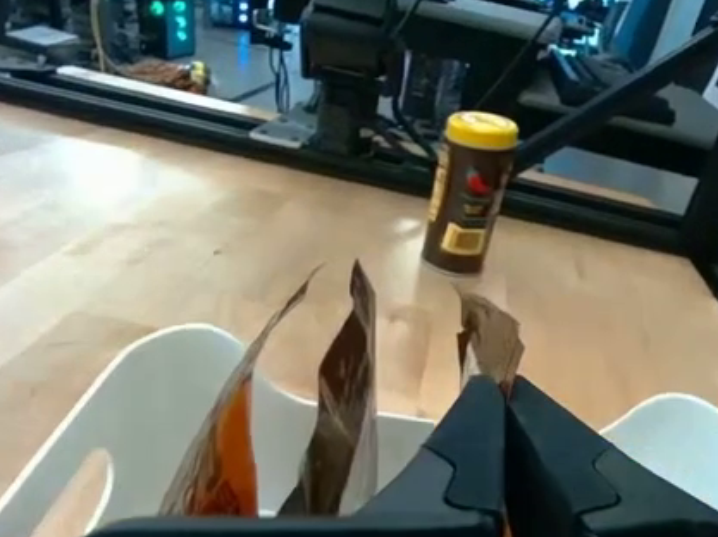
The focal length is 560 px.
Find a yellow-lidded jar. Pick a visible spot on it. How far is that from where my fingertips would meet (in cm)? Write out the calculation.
Where the fingertips would meet: pixel (490, 408), depth ~ 11.0 cm
Yellow-lidded jar: pixel (481, 133), depth ~ 36.1 cm
Forward = object depth - fingertip depth = 36.1 - 11.0 = 25.1 cm
Right of the fingertips ~ 1.7 cm
Down from the fingertips ~ -13.4 cm
Total distance = sqrt(forward**2 + right**2 + down**2) = sqrt(25.1**2 + 1.7**2 + (-13.4)**2) = 28.5 cm
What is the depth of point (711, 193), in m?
0.510
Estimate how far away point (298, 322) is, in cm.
32.3
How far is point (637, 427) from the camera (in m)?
0.197
